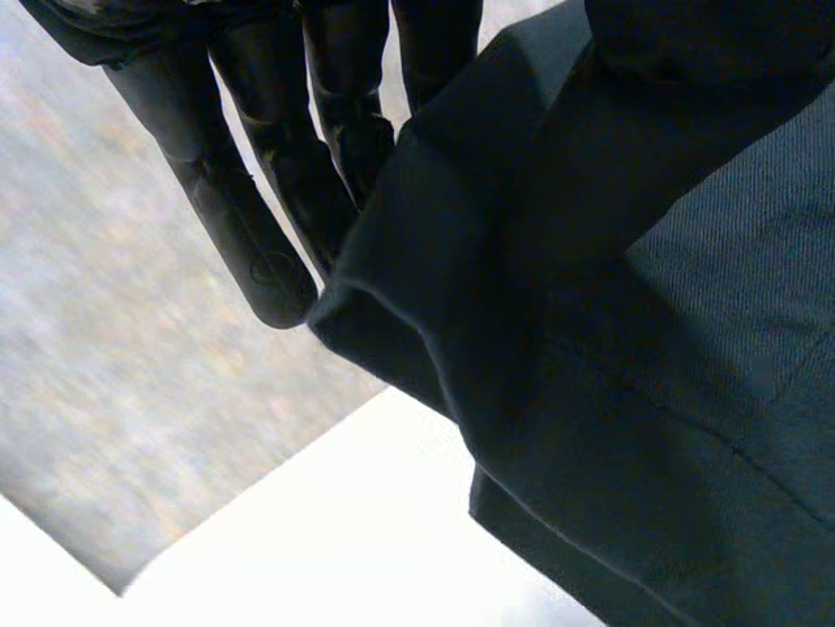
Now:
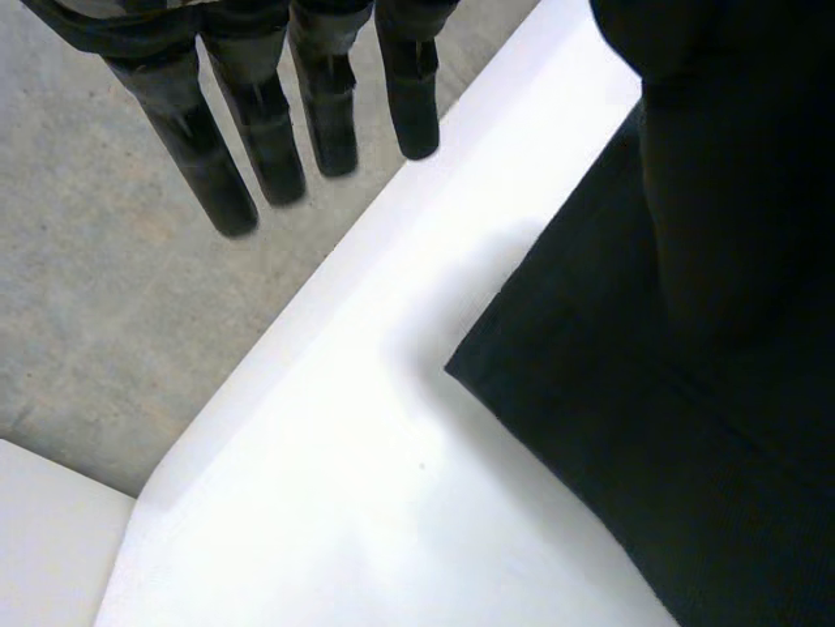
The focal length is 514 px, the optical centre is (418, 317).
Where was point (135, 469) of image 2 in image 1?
[123, 564]
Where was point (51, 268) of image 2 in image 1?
[129, 375]
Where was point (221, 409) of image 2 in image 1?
[234, 532]
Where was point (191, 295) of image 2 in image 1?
[233, 422]
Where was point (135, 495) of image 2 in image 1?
[115, 591]
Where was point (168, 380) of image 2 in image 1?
[186, 490]
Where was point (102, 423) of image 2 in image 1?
[113, 516]
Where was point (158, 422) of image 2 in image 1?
[163, 525]
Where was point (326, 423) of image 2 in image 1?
[367, 594]
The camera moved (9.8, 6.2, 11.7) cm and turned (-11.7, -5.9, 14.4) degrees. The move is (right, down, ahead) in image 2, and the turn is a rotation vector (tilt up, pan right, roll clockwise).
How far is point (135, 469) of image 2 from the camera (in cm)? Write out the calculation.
Match in image 1: (123, 564)
Lens distortion: small
Corrected for the turn = (123, 564) rotated by (11.7, 5.9, -14.4) degrees = (258, 488)
Shift in x = 258 - 135 = 123 px
Pixels from centre = 258 - 418 = -160 px
Depth = (focal length * move right - pixels from centre * move ahead) / shift = (514 * 9.8 - (-160) * 11.7) / 123 = (5037.2 - (-1872)) / 123 = 6909.2 / 123 = 56.2 cm
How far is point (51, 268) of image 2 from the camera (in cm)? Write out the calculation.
Match in image 1: (129, 375)
Lens distortion: small
Corrected for the turn = (129, 375) rotated by (11.7, 5.9, -14.4) degrees = (207, 330)
Shift in x = 207 - 51 = 156 px
Pixels from centre = 207 - 418 = -211 px
Depth = (focal length * move right - pixels from centre * move ahead) / shift = (514 * 9.8 - (-211) * 11.7) / 156 = (5037.2 - (-2468.7)) / 156 = 7505.9 / 156 = 48.1 cm
